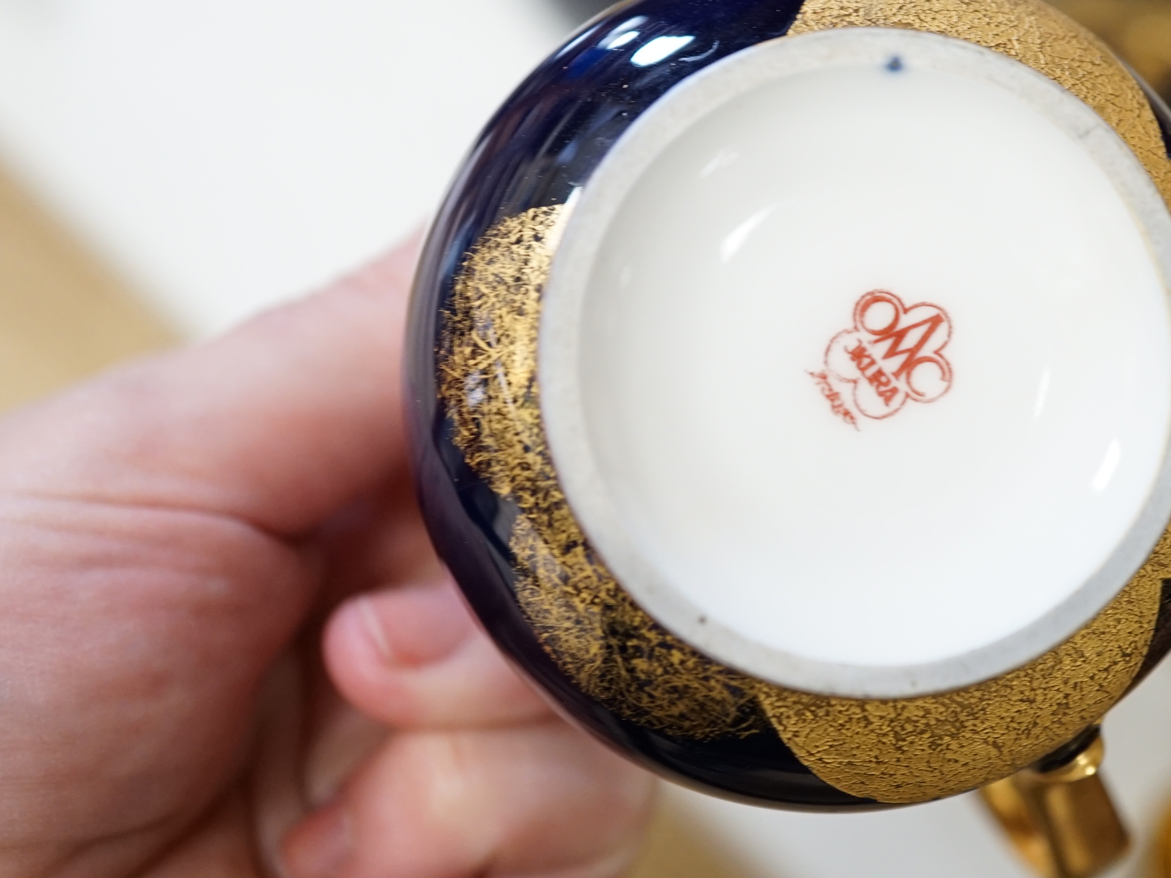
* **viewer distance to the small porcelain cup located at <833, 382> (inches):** 7.4
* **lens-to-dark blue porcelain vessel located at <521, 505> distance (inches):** 7.3
